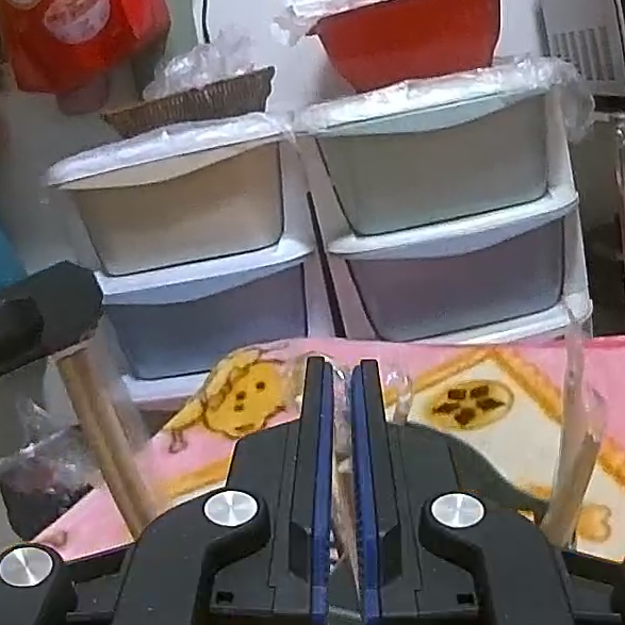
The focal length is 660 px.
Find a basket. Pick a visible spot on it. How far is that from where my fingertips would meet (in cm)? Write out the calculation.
Where the fingertips would meet: at (344, 400), depth: about 12.9 cm
Basket: at (242, 93), depth: about 88.3 cm
Forward = object depth - fingertip depth = 88.3 - 12.9 = 75.4 cm
Right of the fingertips: about -13.4 cm
Down from the fingertips: about -21.1 cm
Distance = sqrt(forward^2 + right^2 + down^2) = sqrt(75.4^2 + (-13.4)^2 + (-21.1)^2) = 79.4 cm
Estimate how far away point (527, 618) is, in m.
0.060
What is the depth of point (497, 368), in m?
0.678
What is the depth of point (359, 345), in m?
0.807
